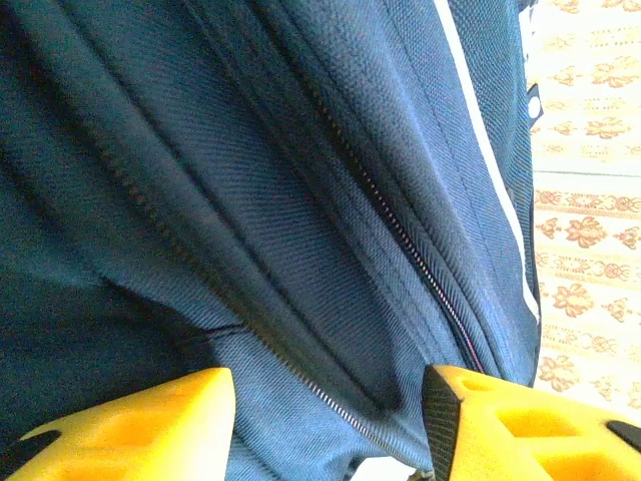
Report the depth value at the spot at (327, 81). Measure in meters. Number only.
0.067
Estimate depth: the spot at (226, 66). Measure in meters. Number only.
0.067
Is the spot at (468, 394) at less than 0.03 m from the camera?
no
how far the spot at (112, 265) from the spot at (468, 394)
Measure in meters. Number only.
0.071
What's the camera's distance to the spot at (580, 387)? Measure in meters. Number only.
0.690
